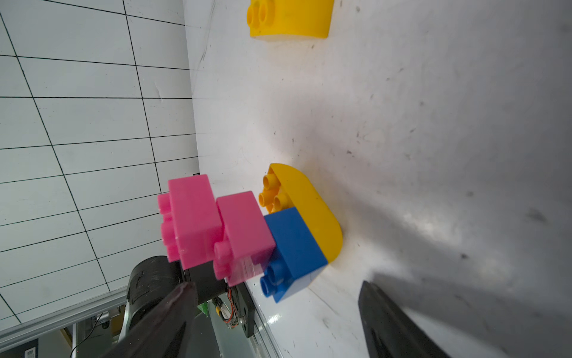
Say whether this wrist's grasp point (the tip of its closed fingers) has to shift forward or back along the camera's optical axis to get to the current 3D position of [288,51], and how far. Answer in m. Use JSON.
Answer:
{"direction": "forward", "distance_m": 0.025}

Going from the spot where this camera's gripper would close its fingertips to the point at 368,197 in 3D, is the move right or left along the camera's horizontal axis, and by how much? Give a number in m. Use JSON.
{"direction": "right", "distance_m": 0.040}

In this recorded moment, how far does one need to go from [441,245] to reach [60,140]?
602mm

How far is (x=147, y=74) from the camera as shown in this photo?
435 millimetres

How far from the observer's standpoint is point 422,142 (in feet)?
0.22

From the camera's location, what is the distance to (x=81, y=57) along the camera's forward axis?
14.88 inches

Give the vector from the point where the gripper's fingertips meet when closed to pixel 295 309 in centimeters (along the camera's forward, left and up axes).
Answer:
(7.8, -1.5, -5.5)

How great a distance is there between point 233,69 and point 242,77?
2.7cm

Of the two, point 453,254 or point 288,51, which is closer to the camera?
point 453,254

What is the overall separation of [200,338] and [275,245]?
0.86 m

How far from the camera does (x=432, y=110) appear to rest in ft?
0.21

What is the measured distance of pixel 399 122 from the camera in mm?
72

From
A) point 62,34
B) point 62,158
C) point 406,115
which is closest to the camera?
point 406,115

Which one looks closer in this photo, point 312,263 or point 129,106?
point 312,263

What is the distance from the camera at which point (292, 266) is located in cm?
8.8

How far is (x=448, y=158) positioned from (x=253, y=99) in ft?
0.48

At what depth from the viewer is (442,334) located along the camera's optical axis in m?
0.07

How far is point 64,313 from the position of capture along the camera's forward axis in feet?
1.79

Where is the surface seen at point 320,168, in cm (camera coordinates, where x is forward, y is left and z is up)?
(11.4, -2.4, 0.5)

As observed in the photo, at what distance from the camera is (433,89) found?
6.2 cm

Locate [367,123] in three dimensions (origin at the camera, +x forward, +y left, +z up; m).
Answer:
(0.083, -0.037, 0.022)

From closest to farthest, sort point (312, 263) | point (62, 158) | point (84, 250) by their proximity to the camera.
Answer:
1. point (312, 263)
2. point (62, 158)
3. point (84, 250)

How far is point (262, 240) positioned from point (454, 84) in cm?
8.5

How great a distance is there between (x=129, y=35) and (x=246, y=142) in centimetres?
40.5

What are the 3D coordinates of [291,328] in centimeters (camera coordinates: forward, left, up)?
(18.8, -1.3, -13.1)

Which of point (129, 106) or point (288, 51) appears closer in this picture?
point (288, 51)

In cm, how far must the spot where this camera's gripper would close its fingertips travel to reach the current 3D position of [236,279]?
2.2
